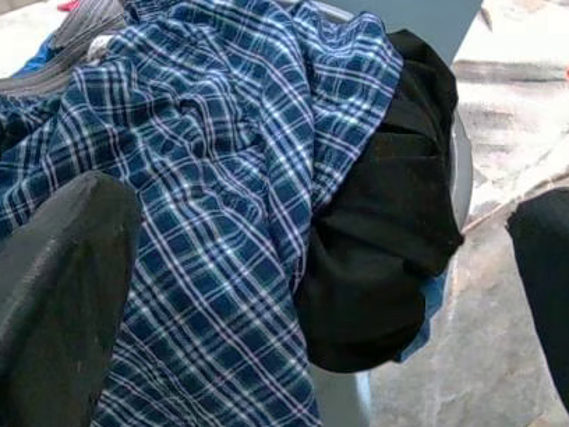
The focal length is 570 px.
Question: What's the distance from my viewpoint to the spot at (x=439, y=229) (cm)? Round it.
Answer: 29 centimetres.

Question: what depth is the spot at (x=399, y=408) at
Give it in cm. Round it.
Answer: Roughly 85 centimetres.

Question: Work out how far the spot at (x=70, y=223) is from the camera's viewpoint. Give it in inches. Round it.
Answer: Somewhere near 3 inches.

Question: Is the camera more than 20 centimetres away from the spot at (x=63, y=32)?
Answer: yes

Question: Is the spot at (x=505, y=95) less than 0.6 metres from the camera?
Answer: no

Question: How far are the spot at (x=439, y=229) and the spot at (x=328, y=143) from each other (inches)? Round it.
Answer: Roughly 3 inches.

